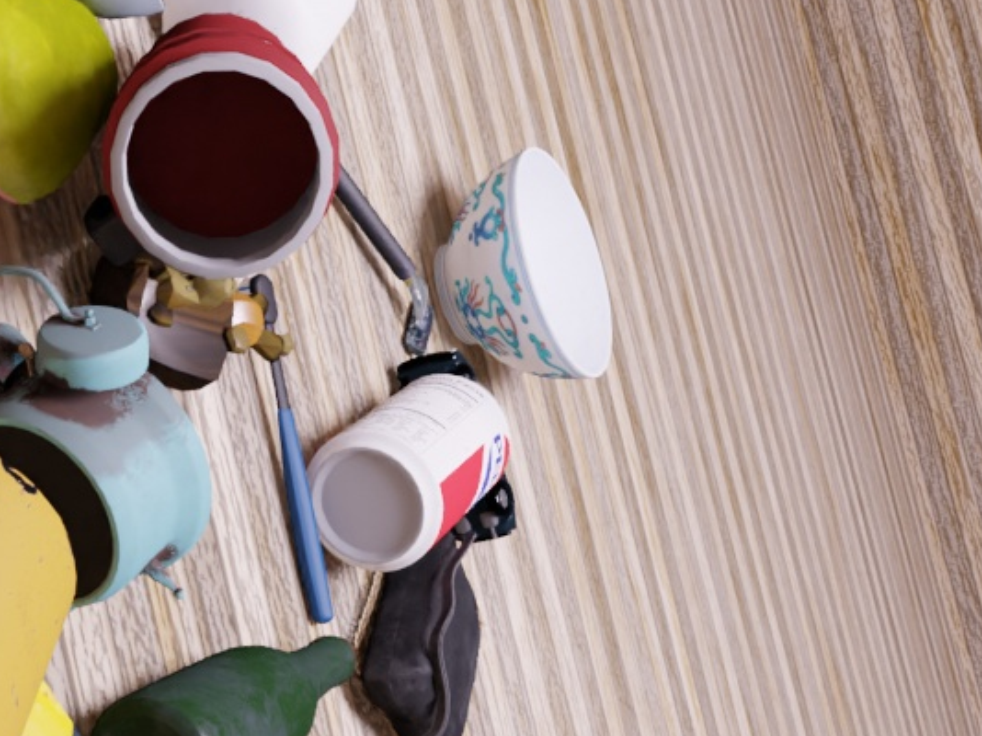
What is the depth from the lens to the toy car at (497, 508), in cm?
93.9
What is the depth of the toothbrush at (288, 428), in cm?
79.5
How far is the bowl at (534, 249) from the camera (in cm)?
103.7
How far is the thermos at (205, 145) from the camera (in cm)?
66.8
